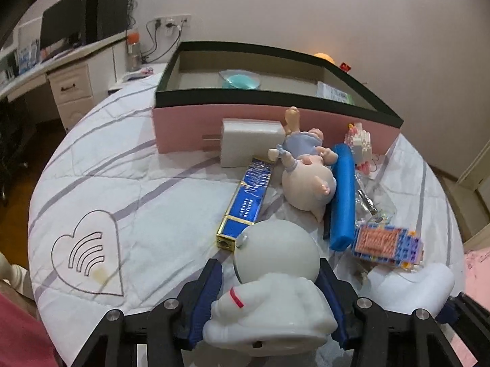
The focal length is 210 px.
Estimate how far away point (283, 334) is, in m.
0.062
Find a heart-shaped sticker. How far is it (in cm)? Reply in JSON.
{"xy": [91, 250], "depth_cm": 9.8}
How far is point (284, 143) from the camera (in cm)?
16.3
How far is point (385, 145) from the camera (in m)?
0.234
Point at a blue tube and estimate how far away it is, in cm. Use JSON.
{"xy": [342, 207], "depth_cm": 13.0}
